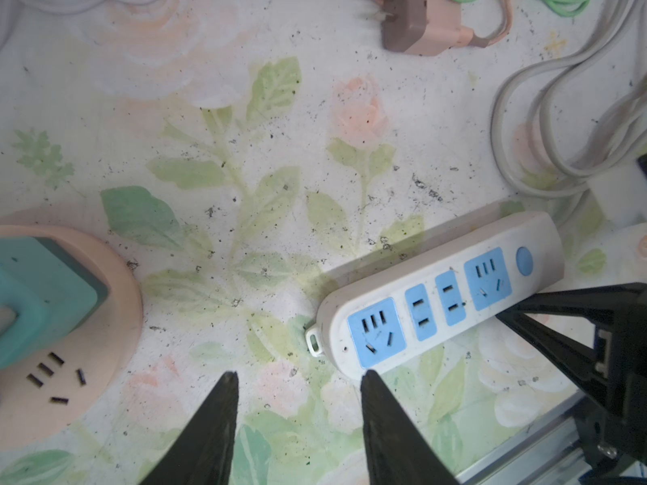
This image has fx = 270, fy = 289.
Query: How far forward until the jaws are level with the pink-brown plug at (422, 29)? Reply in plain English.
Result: About 15.8 cm, forward only.
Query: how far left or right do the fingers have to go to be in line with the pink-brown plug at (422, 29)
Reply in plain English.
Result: 8.0 cm to the right to line up with the pink-brown plug at (422, 29).
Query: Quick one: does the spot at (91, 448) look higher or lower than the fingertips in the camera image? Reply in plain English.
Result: In the camera image, the spot at (91, 448) appears lower than the fingertips.
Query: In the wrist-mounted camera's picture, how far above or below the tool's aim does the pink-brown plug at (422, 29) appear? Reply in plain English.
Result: Offset is 12.1 cm up.
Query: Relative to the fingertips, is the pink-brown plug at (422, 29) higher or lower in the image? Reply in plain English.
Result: In the image, the pink-brown plug at (422, 29) appears higher than the fingertips.
